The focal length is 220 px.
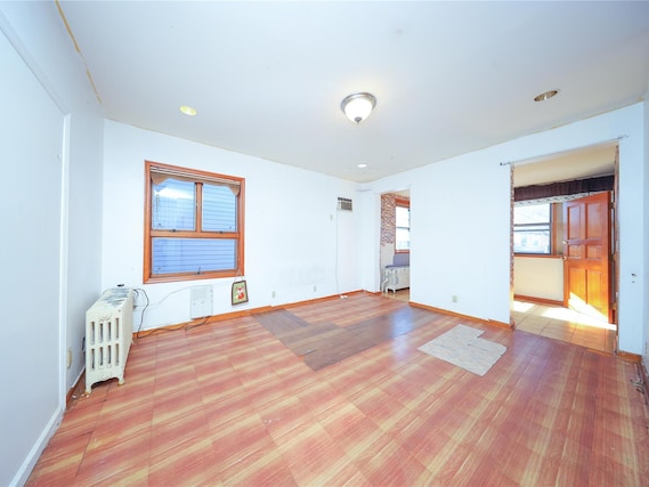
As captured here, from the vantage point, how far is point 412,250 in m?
4.34

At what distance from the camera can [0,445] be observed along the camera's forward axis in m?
0.92

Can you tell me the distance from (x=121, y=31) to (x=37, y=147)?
0.99m

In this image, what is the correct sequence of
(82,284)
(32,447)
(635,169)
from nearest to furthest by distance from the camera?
(32,447), (82,284), (635,169)

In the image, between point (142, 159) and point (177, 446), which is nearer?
point (177, 446)

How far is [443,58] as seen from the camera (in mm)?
1743

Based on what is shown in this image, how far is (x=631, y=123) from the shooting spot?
2.43m

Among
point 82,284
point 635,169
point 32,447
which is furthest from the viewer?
point 635,169

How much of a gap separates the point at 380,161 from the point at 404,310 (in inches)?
105

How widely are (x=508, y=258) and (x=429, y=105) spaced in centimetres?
241

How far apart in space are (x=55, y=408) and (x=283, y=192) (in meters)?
3.49

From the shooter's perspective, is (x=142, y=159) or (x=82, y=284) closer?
(x=82, y=284)

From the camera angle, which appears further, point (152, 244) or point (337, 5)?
point (152, 244)

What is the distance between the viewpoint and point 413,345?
2686 millimetres

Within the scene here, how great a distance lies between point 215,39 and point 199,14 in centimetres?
17

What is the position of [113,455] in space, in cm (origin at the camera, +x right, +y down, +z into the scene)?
(-123, 123, 121)

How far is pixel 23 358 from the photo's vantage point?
43.0 inches

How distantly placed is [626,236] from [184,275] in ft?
17.4

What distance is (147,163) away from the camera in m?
2.76

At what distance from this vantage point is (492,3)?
1360 mm

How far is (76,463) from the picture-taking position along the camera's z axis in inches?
45.2

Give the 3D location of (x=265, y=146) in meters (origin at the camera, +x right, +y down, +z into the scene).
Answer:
(-0.91, -1.46, 3.27)

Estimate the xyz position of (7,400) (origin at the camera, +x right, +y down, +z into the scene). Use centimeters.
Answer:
(-152, 75, 97)
